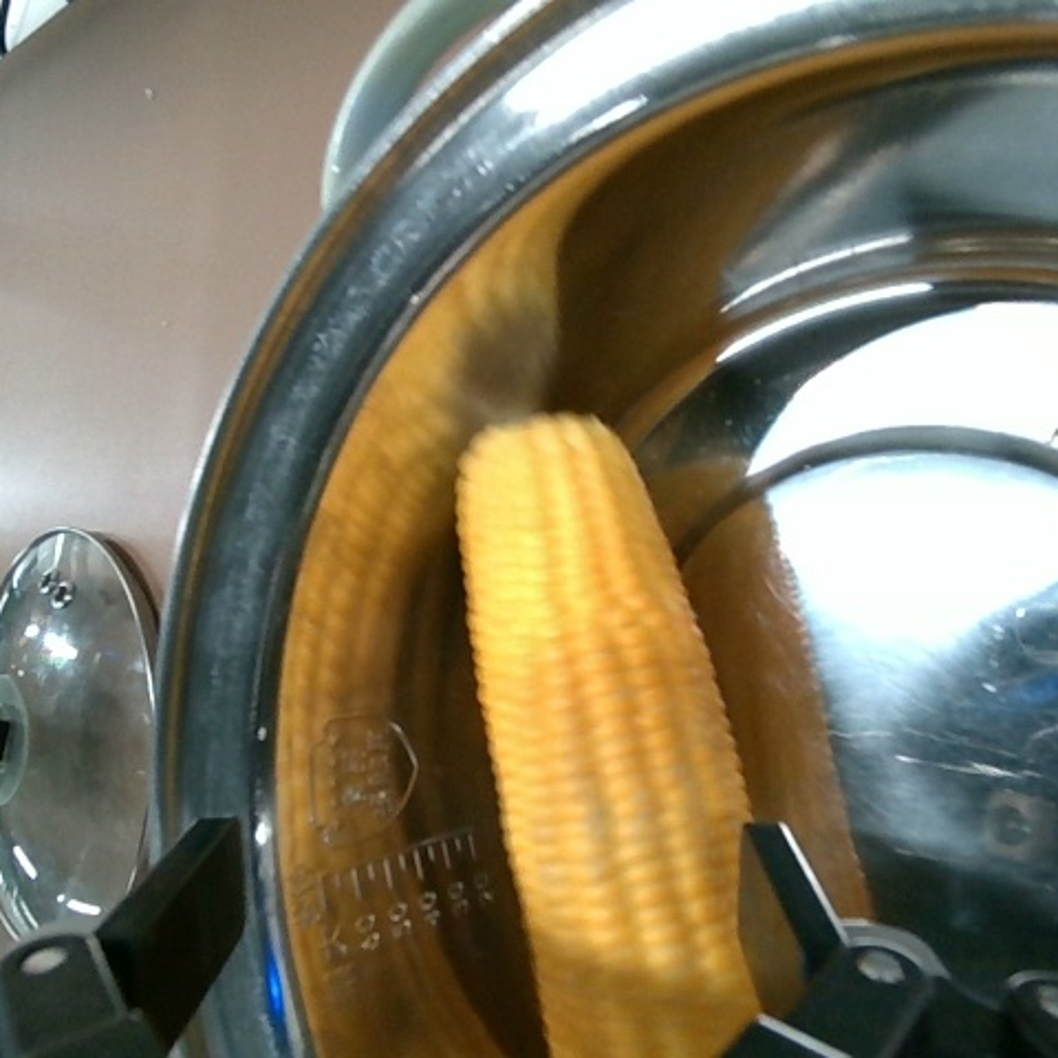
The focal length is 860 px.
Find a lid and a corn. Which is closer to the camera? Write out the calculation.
Lid: pixel (71, 633), depth ≈ 47.5 cm
Corn: pixel (624, 805), depth ≈ 16.2 cm
Depths: 16.2 < 47.5
Closer to the camera: corn
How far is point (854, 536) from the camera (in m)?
0.207
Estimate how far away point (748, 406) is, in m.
0.211
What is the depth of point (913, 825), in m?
0.194
